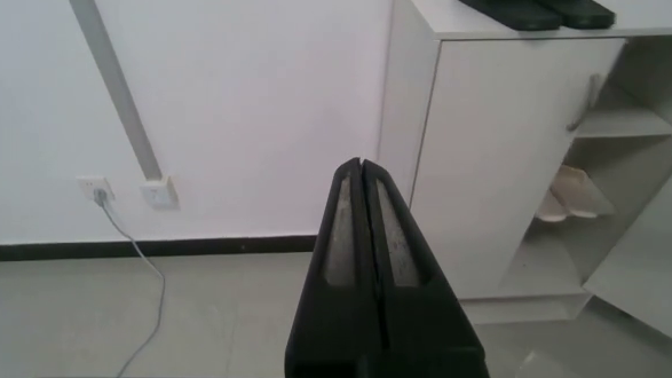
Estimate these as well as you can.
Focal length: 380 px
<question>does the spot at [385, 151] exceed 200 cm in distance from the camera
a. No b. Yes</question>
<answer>a. No</answer>
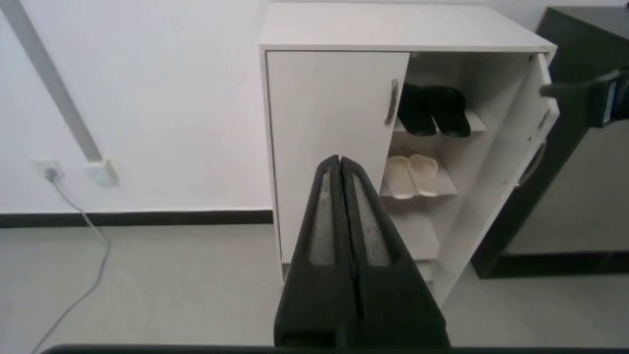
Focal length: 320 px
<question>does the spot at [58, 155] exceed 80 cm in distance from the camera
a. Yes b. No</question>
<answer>a. Yes</answer>
